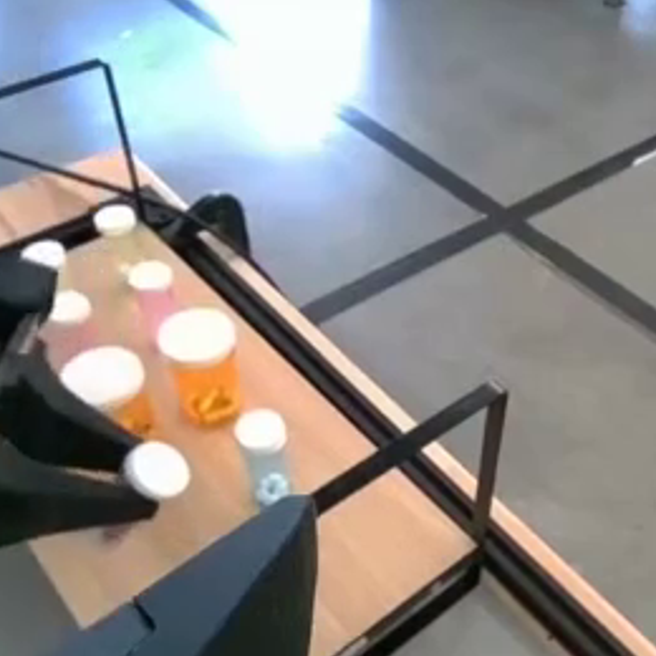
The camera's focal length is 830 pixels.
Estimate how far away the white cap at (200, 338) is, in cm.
48.9
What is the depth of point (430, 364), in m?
1.800
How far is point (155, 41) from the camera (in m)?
2.800
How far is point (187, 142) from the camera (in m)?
2.374
